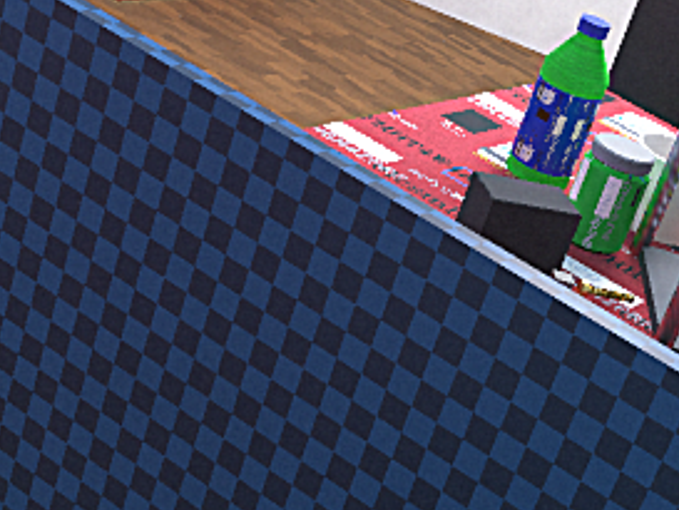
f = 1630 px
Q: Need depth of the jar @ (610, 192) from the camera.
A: Around 1.45 meters
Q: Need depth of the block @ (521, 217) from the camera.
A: Around 1.36 meters
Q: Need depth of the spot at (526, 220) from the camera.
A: Around 1.36 meters
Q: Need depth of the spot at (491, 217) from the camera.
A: Around 1.35 meters
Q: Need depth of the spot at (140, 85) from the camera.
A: Around 1.09 meters
